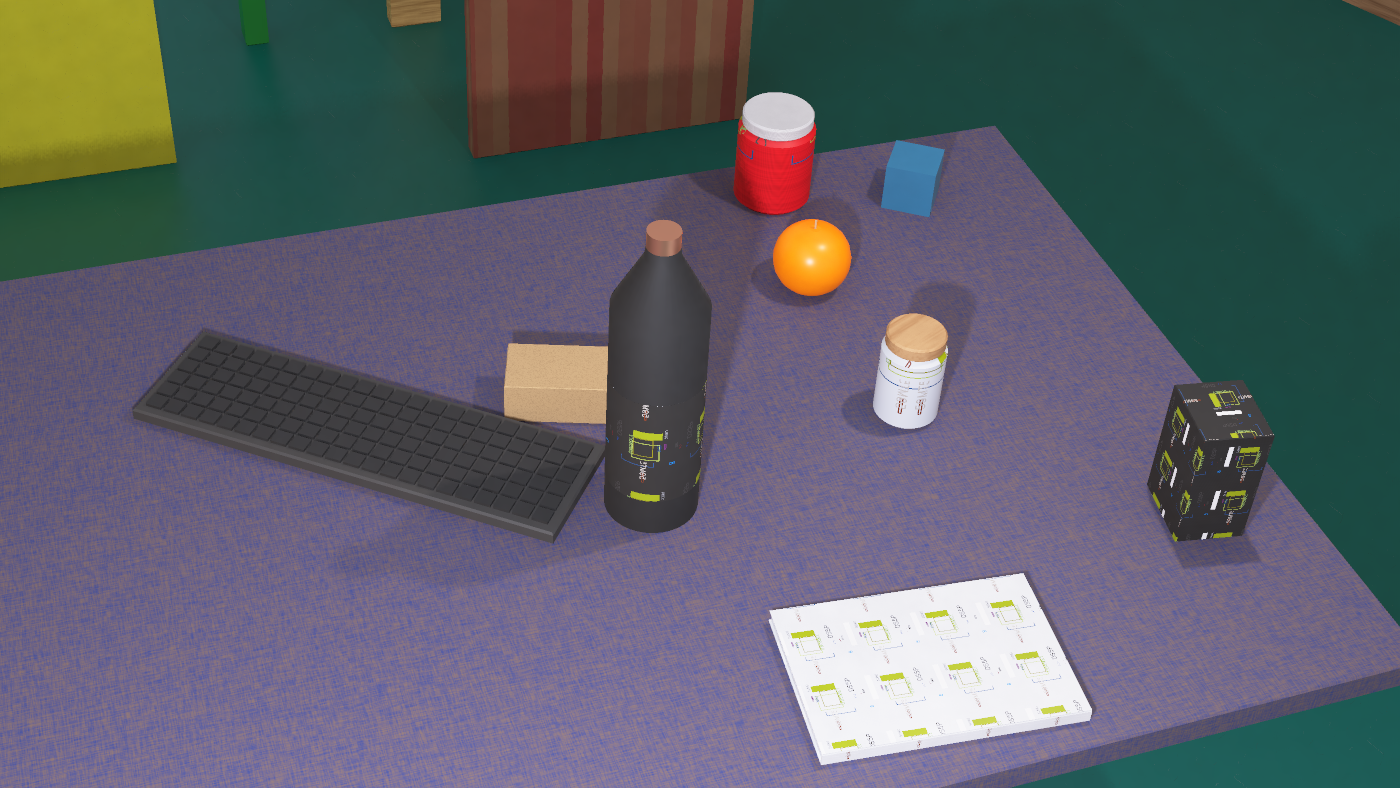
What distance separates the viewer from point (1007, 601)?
1755 millimetres

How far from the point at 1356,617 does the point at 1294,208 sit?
6.252 feet

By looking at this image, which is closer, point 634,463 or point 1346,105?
point 634,463

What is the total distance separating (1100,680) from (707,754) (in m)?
0.353

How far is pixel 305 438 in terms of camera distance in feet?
6.105

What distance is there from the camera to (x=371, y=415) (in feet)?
6.201

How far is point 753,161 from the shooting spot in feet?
7.072

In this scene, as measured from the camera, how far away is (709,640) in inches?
67.67

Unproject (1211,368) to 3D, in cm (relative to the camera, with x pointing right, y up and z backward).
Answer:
(82.5, 4.1, -319.3)

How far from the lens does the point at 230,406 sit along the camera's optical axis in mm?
1894

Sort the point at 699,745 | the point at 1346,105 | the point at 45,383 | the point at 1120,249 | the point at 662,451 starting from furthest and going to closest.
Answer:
the point at 1346,105, the point at 1120,249, the point at 45,383, the point at 662,451, the point at 699,745

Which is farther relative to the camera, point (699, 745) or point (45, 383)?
point (45, 383)

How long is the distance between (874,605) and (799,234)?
470 mm

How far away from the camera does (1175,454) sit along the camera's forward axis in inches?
71.81

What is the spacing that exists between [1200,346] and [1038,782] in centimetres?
98.0

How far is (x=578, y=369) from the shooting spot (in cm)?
191.5

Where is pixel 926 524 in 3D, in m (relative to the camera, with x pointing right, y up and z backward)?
(0.211, -0.121, -1.842)

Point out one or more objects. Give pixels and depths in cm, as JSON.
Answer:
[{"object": "keyboard", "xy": [374, 435], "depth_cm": 186.9}]
